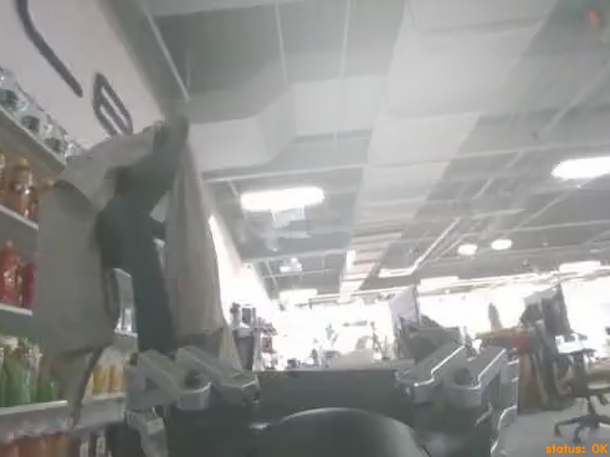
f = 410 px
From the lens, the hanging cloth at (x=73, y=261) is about 14 inches away.
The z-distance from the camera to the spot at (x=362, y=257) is 116 inches.
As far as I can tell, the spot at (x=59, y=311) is 13 inches from the camera.
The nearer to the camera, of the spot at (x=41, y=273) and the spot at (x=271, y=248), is the spot at (x=41, y=273).
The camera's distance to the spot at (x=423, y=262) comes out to 118 inches.
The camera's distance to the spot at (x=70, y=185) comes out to 14 inches.
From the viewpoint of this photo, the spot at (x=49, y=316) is 13 inches away.
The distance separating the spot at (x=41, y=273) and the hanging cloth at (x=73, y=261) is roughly 1 inch.
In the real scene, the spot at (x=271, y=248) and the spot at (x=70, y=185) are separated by 99 inches, point to point.
